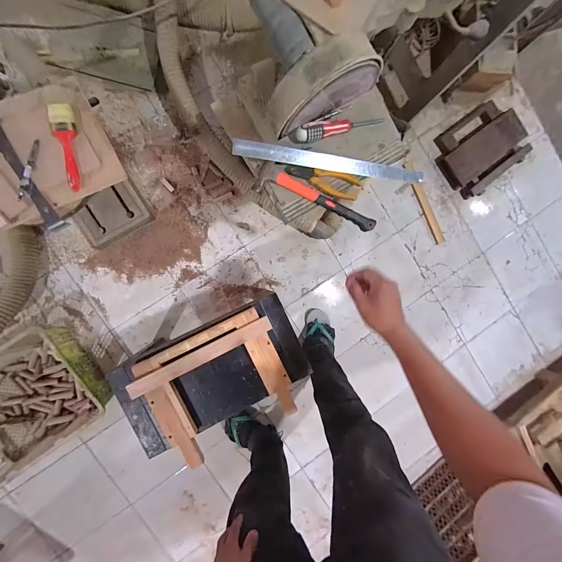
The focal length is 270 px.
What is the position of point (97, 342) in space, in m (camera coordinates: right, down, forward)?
(-0.682, 0.228, 1.003)

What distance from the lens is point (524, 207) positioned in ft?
4.183

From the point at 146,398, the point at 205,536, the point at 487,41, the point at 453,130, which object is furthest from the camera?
the point at 453,130

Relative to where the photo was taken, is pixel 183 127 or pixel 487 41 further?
pixel 183 127

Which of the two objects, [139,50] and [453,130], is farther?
[453,130]

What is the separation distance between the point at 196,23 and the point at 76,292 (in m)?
1.096

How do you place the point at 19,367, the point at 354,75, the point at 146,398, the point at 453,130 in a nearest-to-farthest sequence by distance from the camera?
the point at 354,75 < the point at 146,398 < the point at 19,367 < the point at 453,130

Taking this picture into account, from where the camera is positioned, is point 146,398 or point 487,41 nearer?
point 146,398

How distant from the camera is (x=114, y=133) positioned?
1.009 m

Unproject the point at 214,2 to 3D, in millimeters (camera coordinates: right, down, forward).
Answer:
(-239, -995, 963)

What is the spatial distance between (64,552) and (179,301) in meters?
1.024

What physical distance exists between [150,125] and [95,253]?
0.527m

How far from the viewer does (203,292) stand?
1056mm

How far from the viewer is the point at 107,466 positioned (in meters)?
1.028

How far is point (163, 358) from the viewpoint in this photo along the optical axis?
0.679 metres

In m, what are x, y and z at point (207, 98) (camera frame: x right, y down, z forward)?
(-0.285, -0.708, 1.048)

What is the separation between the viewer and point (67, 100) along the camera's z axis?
59.0cm

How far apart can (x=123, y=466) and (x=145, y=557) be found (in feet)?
1.262

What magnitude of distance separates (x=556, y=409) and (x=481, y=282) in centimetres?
57.8

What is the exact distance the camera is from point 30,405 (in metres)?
0.963

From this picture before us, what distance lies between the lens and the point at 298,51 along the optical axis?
522 millimetres

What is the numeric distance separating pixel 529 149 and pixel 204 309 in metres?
1.619

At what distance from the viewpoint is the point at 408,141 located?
47.27 inches
